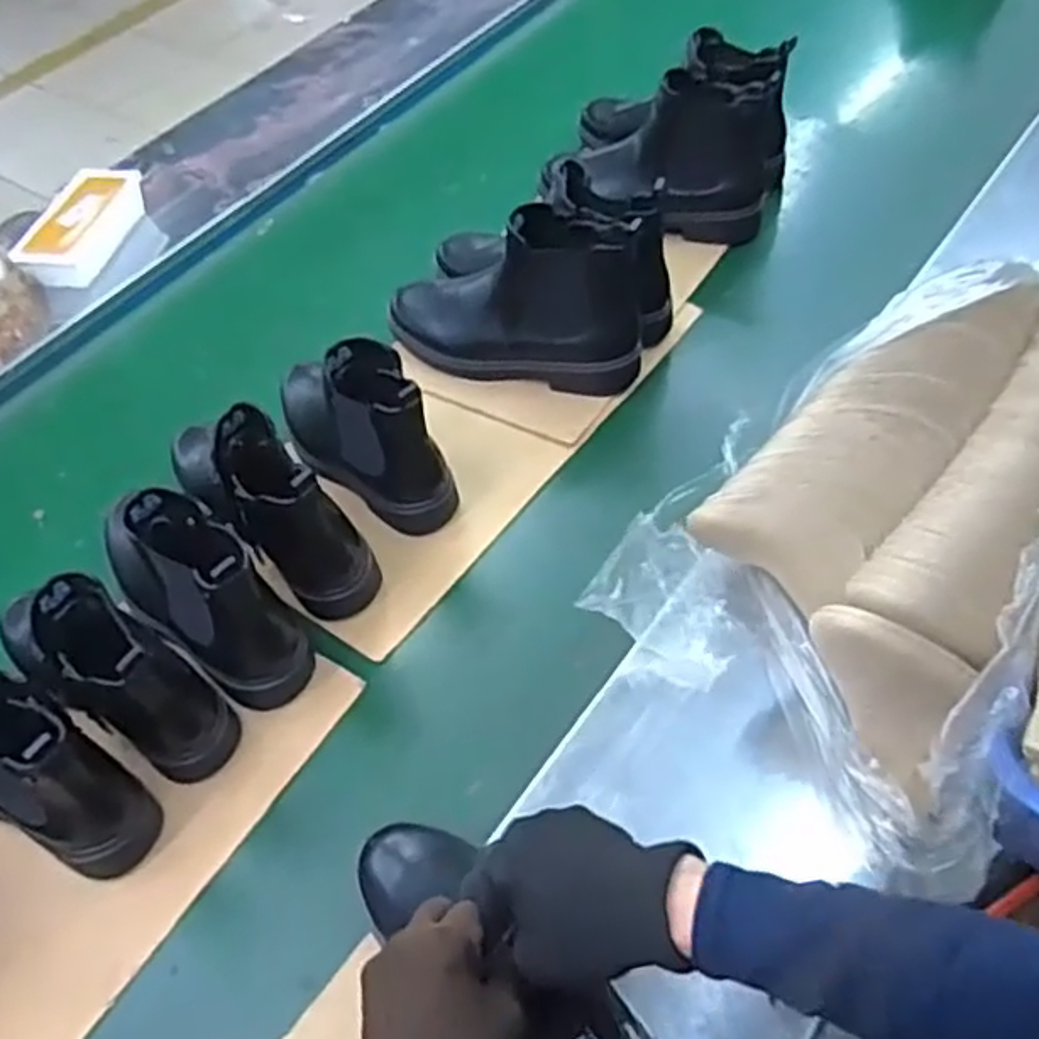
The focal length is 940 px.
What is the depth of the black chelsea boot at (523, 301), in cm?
92.2
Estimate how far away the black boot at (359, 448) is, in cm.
86.2
